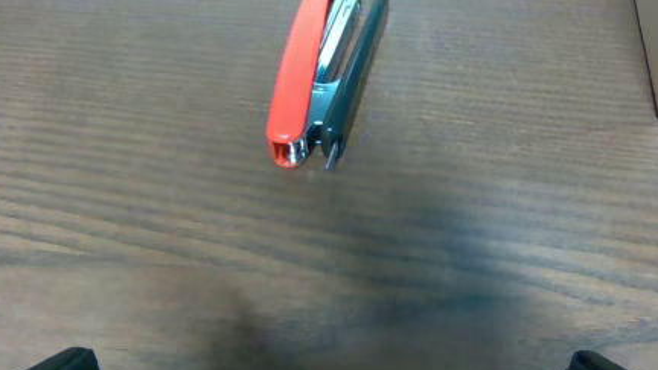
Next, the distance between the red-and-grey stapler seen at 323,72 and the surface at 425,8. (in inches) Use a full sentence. The surface at 425,8 lies at a distance from the red-and-grey stapler seen at 323,72 of about 3.1 inches.
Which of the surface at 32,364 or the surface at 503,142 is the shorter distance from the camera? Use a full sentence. Of the surface at 32,364 and the surface at 503,142, the camera is closer to the surface at 32,364.
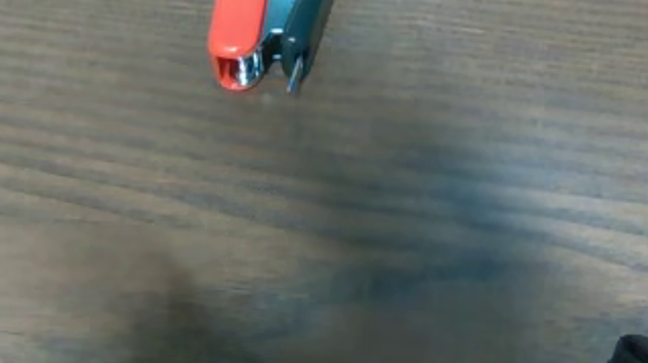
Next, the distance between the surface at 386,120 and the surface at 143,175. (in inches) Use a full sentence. The surface at 143,175 lies at a distance from the surface at 386,120 of about 3.0 inches.
